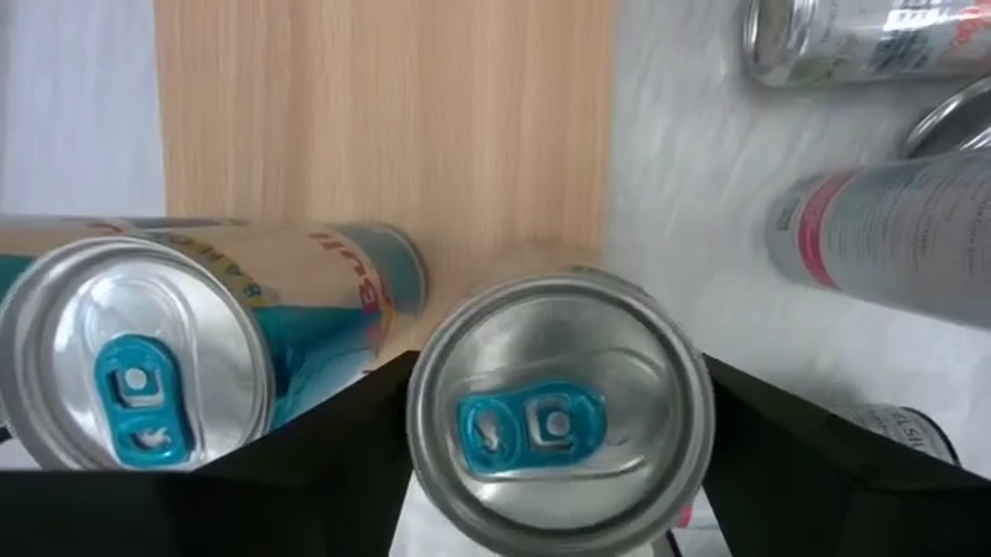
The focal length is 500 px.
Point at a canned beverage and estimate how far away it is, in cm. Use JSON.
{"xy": [191, 331], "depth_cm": 8.7}
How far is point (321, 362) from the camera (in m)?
0.11
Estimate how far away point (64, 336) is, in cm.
9.0
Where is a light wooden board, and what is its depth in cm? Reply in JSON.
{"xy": [408, 113], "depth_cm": 20.6}
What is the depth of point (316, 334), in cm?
10.5
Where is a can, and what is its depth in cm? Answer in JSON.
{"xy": [562, 415], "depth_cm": 8.2}
